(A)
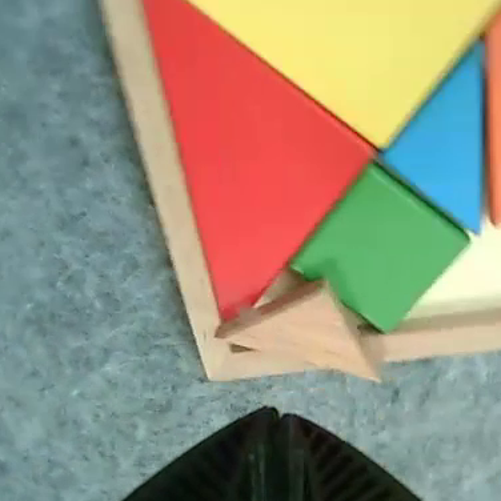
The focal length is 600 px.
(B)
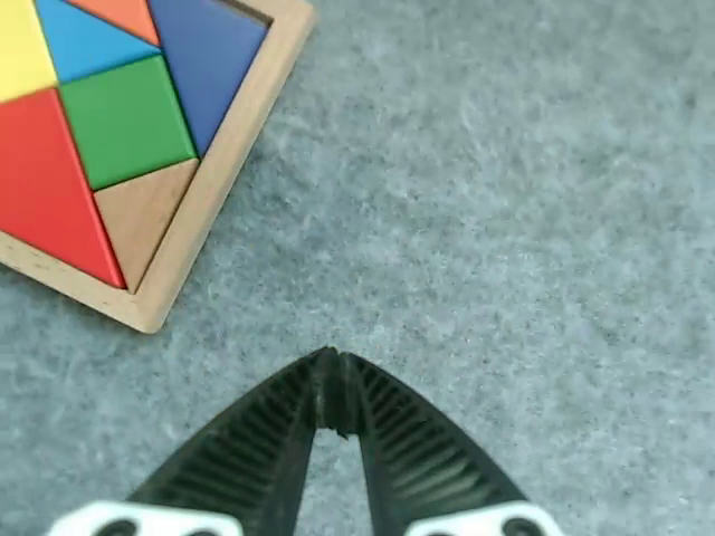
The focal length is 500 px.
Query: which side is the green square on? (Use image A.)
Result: right
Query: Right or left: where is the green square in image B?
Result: left
